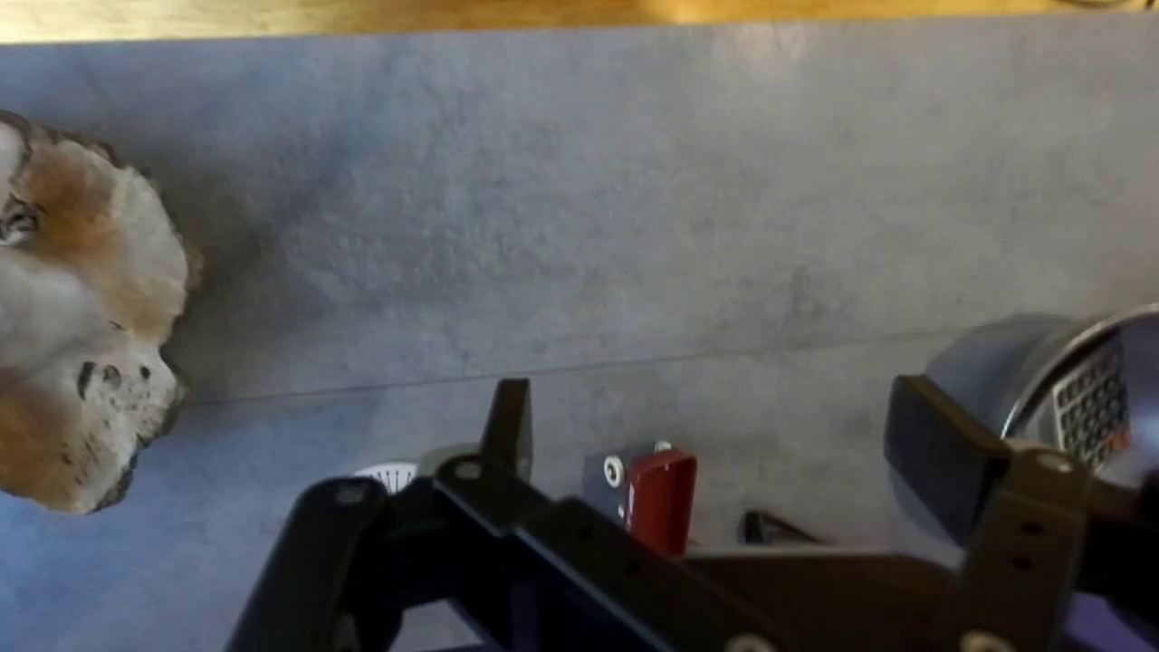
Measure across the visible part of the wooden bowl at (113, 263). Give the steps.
True span ≈ 21.1 cm
Edge pixels: (100, 146), (100, 508)
Span in pixels = 508 − 146 = 362 px
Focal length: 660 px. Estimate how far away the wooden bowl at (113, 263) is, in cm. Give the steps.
Distance from the camera = focal length × true span ÷ span in pixels = 660 × 21.1 ÷ 362 = 38.5 cm
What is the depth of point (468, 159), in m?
0.421
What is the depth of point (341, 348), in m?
0.445
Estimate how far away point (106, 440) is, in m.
0.396
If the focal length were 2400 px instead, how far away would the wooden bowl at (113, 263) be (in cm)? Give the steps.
Distance from the camera = focal length × true span ÷ span in pixels = 2400 × 21.1 ÷ 362 = 139.9 cm
